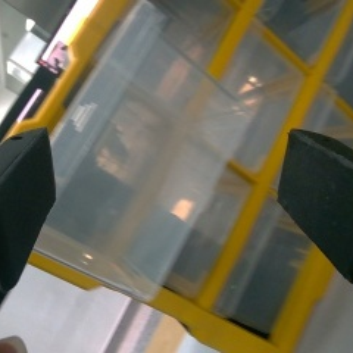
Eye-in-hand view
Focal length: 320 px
[request] What is the depth value of pixel (40, 338)?
[A] 2.49 m
[B] 1.44 m
[reply] [B]
[request] Kindly provide the distance between pixel (40, 338) and pixel (21, 196).
[A] 0.44 m
[B] 0.68 m
[C] 1.67 m
[D] 1.07 m
[reply] [C]
[request] Tell me how far into the scene pixel (233, 50) sits, measured from the camera.
[A] 0.12 m
[B] 0.28 m
[C] 0.18 m
[reply] [B]
[request] Who's farther from the camera here, pixel (21, 196) or pixel (233, 34)?
[A] pixel (21, 196)
[B] pixel (233, 34)
[reply] [B]
